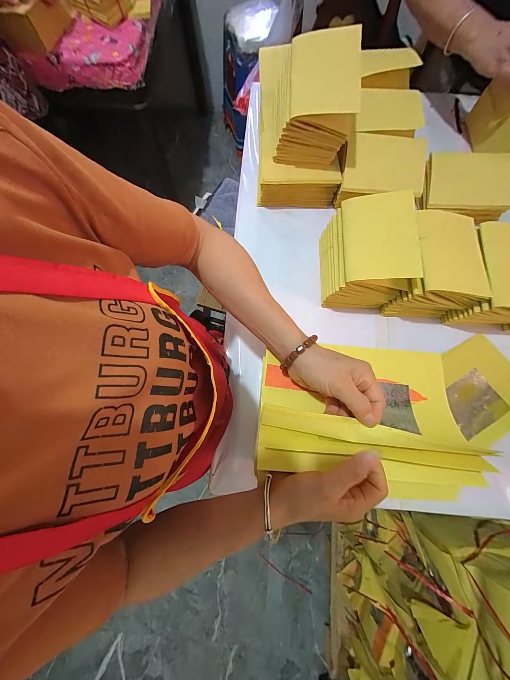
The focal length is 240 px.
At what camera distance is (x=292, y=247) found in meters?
0.532

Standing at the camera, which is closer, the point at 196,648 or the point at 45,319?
the point at 45,319

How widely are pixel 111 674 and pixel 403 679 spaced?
1214 mm

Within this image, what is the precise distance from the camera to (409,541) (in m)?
0.740

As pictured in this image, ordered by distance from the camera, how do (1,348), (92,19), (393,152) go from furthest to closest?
(92,19)
(393,152)
(1,348)

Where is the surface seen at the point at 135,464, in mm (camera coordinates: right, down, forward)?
(-86, 89, 175)

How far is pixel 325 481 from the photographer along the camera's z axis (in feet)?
0.742

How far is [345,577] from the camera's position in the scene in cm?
100.0

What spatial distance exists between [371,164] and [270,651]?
5.951 feet

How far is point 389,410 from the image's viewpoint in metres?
0.275

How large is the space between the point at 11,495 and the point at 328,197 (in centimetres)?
64.2

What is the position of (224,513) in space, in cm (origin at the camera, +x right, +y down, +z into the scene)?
(-3.3, 18.7, 26.3)

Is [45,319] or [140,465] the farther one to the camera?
[140,465]

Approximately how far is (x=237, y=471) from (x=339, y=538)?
39.67 inches

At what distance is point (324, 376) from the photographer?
0.806ft

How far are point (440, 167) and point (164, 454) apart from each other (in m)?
0.719

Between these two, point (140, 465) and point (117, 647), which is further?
point (117, 647)

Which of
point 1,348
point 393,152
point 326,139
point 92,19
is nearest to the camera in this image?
point 1,348

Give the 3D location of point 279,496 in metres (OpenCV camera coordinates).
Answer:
(0.023, 0.150, 0.234)

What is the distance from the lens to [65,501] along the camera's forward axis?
0.480 feet

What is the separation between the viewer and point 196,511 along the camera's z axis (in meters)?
0.277

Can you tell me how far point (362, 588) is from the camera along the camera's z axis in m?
0.793

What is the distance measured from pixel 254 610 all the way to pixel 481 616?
1044 mm
